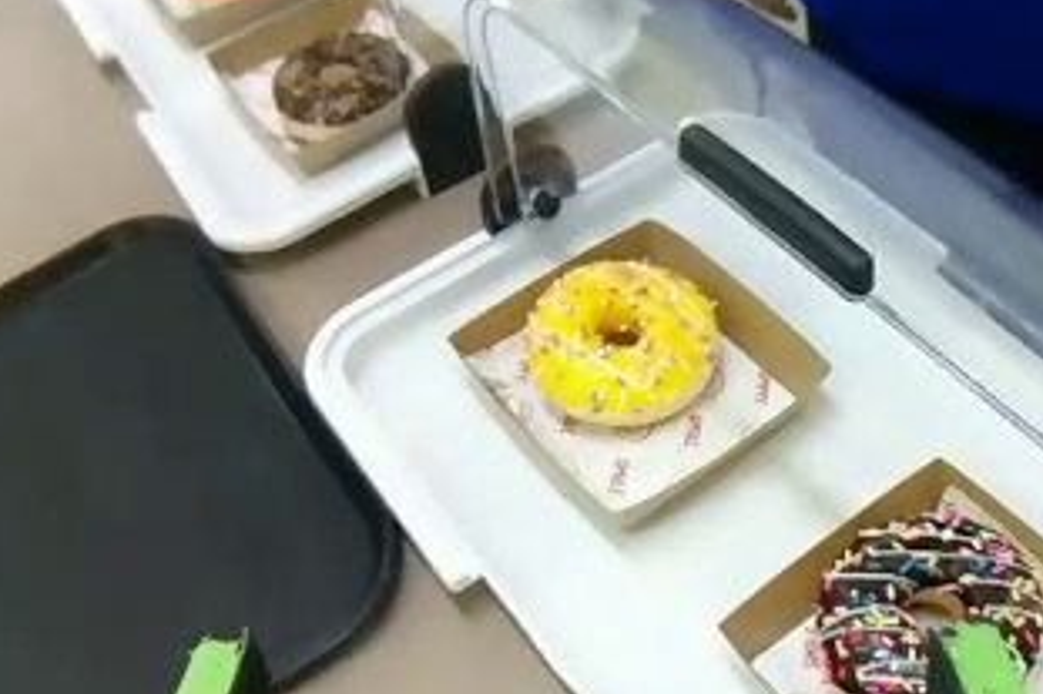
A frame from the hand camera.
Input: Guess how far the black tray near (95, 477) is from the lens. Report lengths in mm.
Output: The black tray near (95, 477) lies at roughly 587 mm from the camera.
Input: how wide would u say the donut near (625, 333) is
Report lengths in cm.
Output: The real width of the donut near (625, 333) is roughly 9.0 cm.
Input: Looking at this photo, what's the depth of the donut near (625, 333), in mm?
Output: The distance between the lens and the donut near (625, 333) is 593 mm.
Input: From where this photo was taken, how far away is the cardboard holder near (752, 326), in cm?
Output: The cardboard holder near (752, 326) is at a depth of 60.0 cm.
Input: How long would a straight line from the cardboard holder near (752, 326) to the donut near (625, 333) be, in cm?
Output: The Euclidean distance from the cardboard holder near (752, 326) to the donut near (625, 333) measures 6.3 cm.
